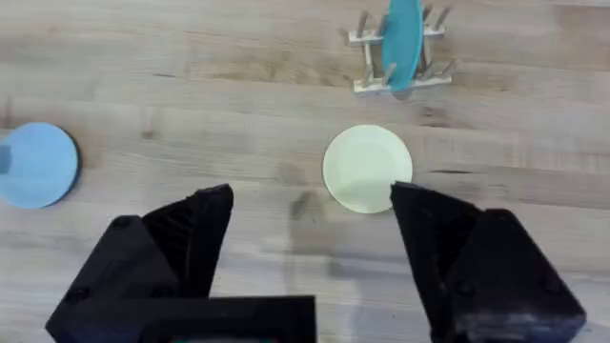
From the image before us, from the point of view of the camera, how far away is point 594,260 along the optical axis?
1.436 ft

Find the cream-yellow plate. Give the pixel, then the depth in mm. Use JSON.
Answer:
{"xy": [367, 169], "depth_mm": 450}

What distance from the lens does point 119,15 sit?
49.0 centimetres

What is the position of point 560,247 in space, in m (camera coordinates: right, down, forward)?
(0.318, 0.102, 0.440)

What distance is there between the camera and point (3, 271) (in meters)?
0.457

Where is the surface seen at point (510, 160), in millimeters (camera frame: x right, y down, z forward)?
(262, -8, 454)

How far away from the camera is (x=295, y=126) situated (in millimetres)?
466

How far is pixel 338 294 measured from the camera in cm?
44.2

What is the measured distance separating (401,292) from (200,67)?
39.9 centimetres

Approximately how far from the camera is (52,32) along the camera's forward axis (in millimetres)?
490

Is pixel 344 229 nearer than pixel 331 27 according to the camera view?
Yes

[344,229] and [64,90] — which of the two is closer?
[344,229]

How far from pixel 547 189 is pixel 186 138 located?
477 millimetres

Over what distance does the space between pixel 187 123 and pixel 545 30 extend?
50.1 cm

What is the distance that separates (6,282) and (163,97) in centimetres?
31.6

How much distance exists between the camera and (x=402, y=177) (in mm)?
447

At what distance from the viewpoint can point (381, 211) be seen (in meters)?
0.451
